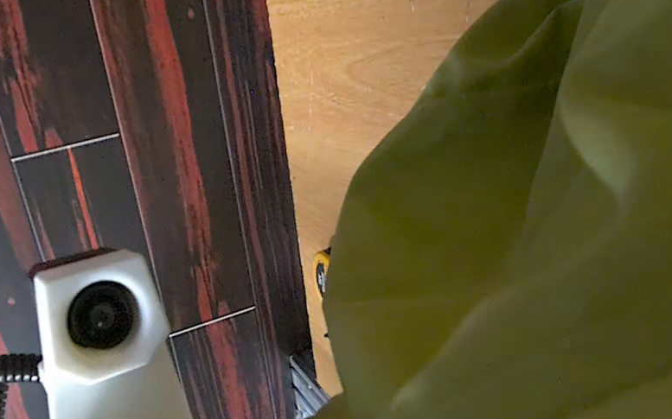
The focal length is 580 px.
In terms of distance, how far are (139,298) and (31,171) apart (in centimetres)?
47.6

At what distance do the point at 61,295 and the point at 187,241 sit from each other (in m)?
0.52

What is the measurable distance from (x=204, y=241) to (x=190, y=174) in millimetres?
76

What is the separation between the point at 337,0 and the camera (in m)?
0.45

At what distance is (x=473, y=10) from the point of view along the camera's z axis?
1.082ft

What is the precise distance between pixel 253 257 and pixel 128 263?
1.775 ft

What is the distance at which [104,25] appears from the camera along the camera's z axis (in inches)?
22.37

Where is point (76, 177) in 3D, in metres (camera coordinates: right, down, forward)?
(-0.273, -0.031, 0.579)

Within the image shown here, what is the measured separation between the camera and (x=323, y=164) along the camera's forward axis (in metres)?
0.53

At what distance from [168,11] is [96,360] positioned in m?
0.51

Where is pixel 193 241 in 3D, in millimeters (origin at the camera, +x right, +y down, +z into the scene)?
(-167, 36, 656)

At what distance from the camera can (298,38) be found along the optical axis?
520 mm

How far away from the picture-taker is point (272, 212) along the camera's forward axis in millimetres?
696

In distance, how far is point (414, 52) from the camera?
1.253ft

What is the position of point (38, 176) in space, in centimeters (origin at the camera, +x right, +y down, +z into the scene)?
(-30.6, -3.2, 56.0)

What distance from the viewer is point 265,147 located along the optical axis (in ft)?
2.21

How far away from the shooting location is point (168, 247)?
64.1cm
